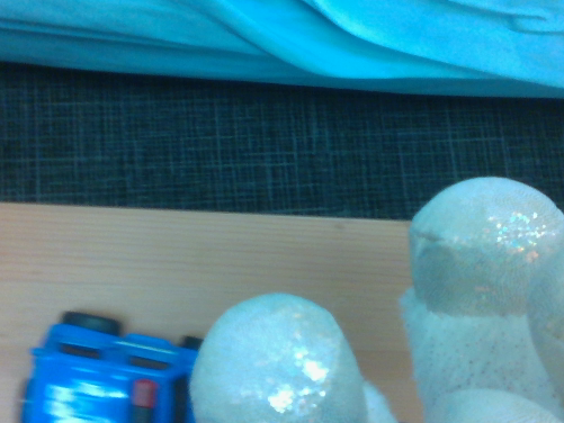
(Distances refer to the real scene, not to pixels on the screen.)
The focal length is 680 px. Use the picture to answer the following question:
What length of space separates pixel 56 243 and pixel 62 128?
14.82 inches

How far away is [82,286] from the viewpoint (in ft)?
1.13

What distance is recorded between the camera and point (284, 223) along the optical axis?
1.205ft

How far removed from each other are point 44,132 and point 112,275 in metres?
0.39

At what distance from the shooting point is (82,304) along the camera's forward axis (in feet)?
1.12

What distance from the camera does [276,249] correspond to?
36.3 centimetres

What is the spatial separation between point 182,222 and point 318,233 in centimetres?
7.2

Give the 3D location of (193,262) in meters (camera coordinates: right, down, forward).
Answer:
(-0.046, 0.027, 0.355)

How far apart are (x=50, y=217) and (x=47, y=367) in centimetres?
7.6

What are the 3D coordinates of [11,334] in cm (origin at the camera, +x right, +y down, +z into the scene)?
(-13.1, 6.0, 33.4)

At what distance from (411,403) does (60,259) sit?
0.631 feet

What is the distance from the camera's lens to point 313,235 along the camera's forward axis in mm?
367

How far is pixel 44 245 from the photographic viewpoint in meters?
0.35

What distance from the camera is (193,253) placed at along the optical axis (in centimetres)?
35.6

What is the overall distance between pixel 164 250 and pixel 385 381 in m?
0.13

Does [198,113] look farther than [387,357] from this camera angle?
Yes

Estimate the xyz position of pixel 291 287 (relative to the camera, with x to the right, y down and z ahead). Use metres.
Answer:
(0.005, 0.040, 0.360)

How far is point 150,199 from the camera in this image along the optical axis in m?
0.69

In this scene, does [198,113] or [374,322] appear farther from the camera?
[198,113]

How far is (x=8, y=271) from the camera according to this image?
1.116 feet

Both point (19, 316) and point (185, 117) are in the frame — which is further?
point (185, 117)
